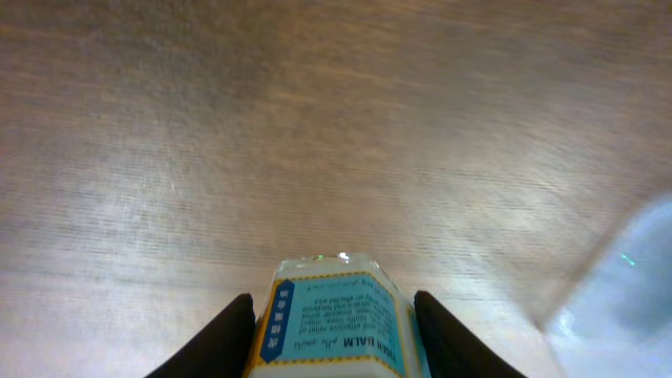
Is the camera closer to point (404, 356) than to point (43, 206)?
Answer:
yes
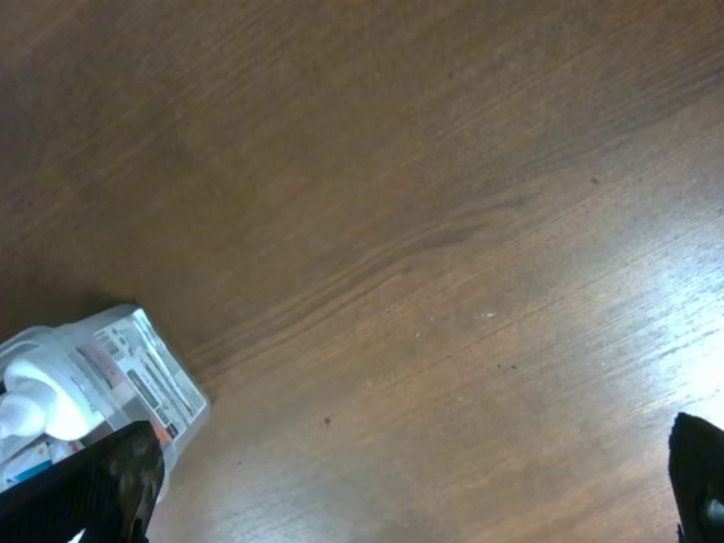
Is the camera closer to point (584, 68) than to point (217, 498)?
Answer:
yes
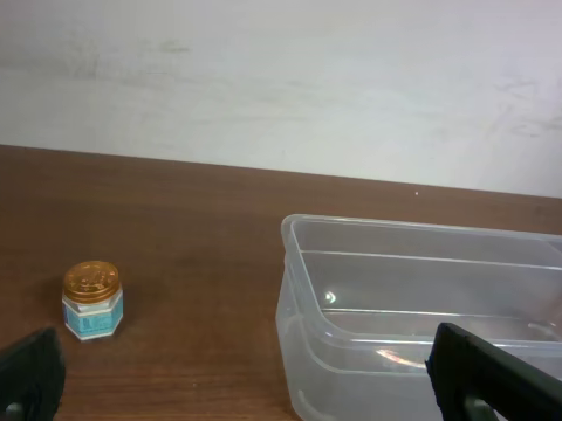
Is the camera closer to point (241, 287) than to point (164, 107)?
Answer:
yes
